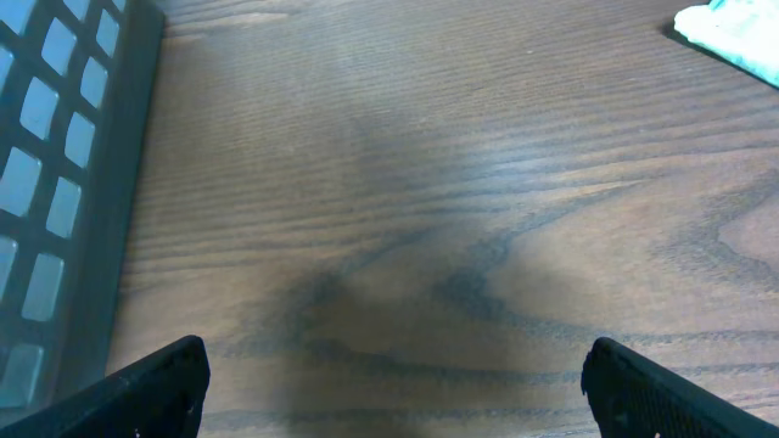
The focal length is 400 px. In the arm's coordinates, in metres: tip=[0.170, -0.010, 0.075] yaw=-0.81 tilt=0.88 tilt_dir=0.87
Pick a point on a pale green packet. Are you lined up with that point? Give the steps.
Pale green packet: pixel (732, 26)
Where the gripper would land if it went straight down: (415, 376)
Offset right in the picture ≈ 0.183 m
Offset up in the picture ≈ 0.182 m
Picture right, in the arm's axes = (cos(yaw), sin(yaw)) = (cos(-0.81), sin(-0.81)) = (0.689, -0.724)
Picture up, in the arm's axes = (-sin(yaw), cos(yaw)) = (0.724, 0.689)
Move = offset right * picture right + offset up * picture up = 0.183 * (0.689, -0.724) + 0.182 * (0.724, 0.689) = (0.258, -0.007) m
Goal = tip + move = (0.170, -0.010) + (0.258, -0.007) = (0.428, -0.017) m
Length of the move = sqrt(0.258^2 + (-0.007)^2) = 0.258 m
Lined up (within 0.02 m)? 0.258 >= 0.02, so no
